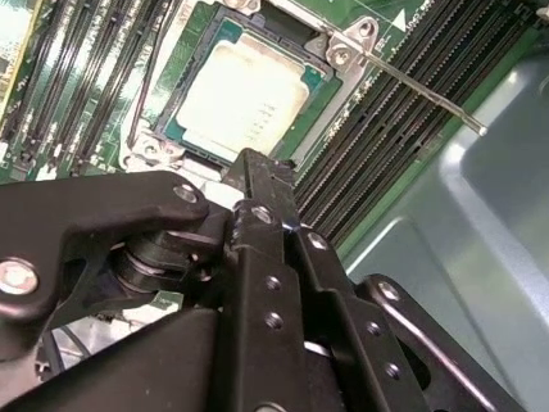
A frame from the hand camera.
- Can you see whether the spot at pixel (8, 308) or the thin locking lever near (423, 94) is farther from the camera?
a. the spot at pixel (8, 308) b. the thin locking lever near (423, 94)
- b.
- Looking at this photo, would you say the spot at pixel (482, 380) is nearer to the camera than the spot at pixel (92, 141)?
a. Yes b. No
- a.
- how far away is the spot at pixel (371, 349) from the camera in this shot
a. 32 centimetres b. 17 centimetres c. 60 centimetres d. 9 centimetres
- d.
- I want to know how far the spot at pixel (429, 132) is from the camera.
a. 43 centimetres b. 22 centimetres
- b.
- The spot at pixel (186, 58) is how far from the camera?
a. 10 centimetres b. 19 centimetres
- b.
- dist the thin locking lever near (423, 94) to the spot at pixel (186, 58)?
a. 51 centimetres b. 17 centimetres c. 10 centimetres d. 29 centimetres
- c.
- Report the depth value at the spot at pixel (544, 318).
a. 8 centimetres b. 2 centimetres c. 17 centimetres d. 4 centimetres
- c.
